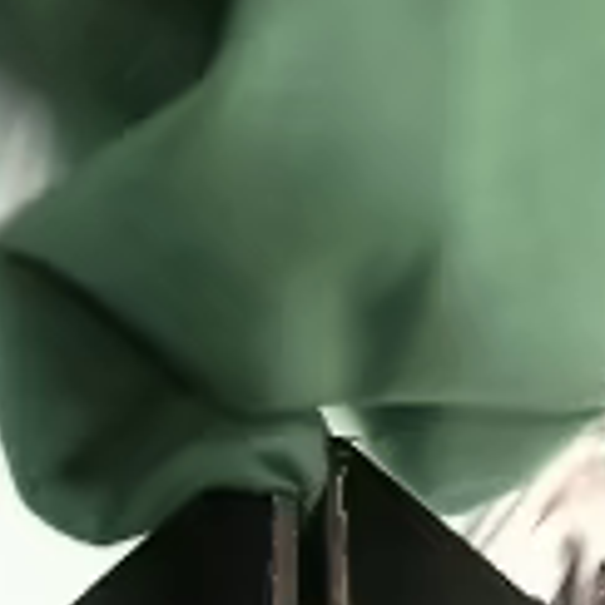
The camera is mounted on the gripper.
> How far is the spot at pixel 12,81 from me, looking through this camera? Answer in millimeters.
Approximately 183 millimeters
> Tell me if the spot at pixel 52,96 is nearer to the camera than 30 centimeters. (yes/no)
Yes
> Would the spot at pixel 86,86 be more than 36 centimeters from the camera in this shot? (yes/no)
No
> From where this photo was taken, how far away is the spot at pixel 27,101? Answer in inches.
Approximately 7.4 inches
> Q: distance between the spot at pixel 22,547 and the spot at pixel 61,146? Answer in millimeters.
Approximately 75 millimeters
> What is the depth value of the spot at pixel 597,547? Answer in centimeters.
Approximately 55.7 centimeters
